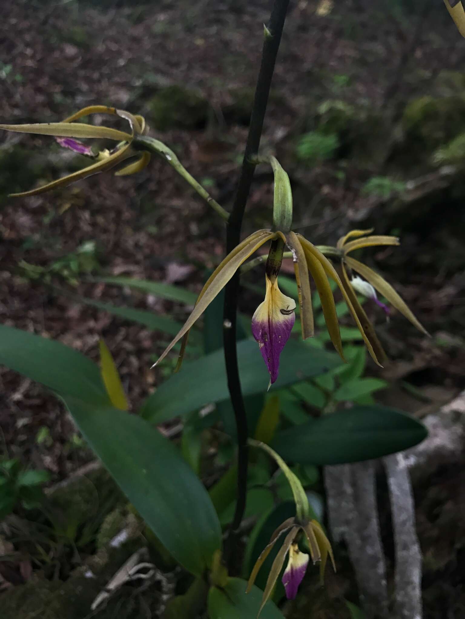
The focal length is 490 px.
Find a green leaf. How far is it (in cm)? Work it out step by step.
Position in the image: (213, 379)
Opposite edges: (144, 403), (332, 353)
Size in pixels = √((332 - 144)² + (403 - 353)²) = 195 px
Actual size ≈ 11.5 cm
Depth = focal length × actual size / size in pixels = 490 × 11.5 / 195 = 28.9 cm
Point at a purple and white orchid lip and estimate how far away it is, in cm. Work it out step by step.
Position in the image: (273, 326)
Opposite edges: (270, 384), (275, 279)
Size in pixels = √((275 - 270)² + (384 - 279)²) = 105 px
Actual size ≈ 3.6 cm
Depth = focal length × actual size / size in pixels = 490 × 3.6 / 105 = 16.8 cm
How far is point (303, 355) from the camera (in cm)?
29.3
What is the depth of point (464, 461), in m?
0.364
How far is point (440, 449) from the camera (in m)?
0.363
